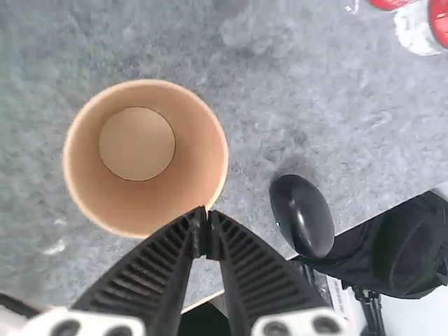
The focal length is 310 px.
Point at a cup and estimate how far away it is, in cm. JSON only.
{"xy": [145, 157], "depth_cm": 22.7}
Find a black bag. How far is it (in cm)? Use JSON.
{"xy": [394, 255], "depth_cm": 66.6}
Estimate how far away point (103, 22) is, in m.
0.21
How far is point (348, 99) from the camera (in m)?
0.28
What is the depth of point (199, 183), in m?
0.18
